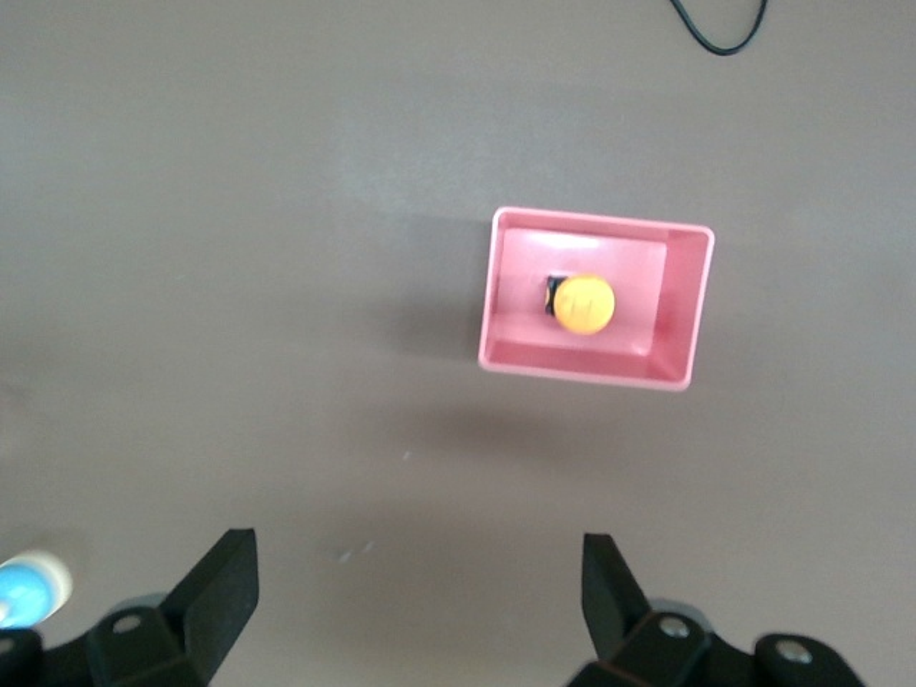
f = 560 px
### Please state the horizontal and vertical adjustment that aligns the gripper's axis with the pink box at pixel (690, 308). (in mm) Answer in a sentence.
Getting the TCP in line with the pink box takes 168 millimetres right and 60 millimetres up.

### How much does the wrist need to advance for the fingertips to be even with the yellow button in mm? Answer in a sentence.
The approach-axis offset between the TCP and the yellow button is 200 millimetres.

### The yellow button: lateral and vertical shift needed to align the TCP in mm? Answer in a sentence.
To face the yellow button head-on, the hand should translate 92 millimetres right and 65 millimetres up.

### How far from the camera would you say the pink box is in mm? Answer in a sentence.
The camera's distance to the pink box comes out to 374 millimetres.

